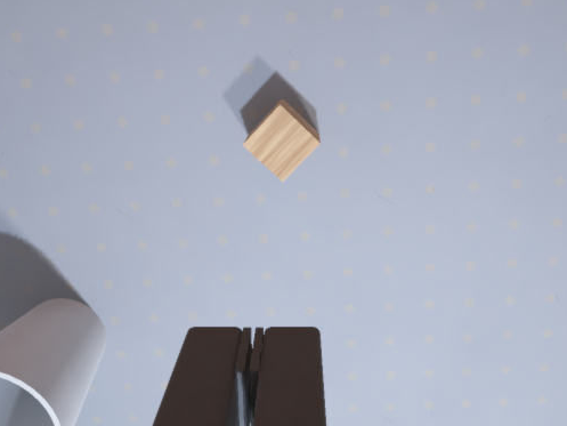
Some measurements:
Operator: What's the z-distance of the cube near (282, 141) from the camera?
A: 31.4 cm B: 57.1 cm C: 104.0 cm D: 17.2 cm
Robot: A
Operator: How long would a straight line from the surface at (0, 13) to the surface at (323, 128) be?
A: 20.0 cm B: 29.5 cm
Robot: A
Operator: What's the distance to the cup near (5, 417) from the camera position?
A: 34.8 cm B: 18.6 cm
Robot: A
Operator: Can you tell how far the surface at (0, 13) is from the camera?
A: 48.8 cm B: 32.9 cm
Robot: B
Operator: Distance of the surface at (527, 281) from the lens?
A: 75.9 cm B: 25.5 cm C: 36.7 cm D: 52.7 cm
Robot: C
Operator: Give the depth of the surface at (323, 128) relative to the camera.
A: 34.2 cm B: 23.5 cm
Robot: A
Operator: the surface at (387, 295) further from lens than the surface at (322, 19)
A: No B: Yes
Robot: B
